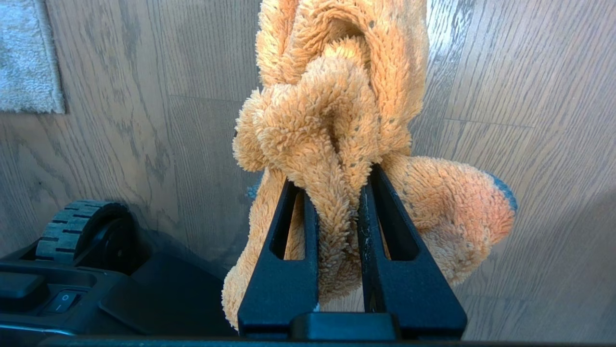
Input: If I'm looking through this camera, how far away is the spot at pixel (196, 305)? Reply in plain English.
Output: I'd say 17 inches.
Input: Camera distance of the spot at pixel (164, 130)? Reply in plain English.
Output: 18 inches.
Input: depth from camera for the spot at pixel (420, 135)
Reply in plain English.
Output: 17 inches or so.
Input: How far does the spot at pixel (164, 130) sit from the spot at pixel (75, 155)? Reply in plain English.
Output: roughly 6 inches
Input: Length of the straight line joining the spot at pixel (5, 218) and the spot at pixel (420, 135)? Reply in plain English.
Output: About 28 inches, straight-line.
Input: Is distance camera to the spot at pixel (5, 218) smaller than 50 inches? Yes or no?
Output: yes
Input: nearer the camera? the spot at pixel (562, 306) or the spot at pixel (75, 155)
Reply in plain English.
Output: The spot at pixel (75, 155) is nearer the lens.
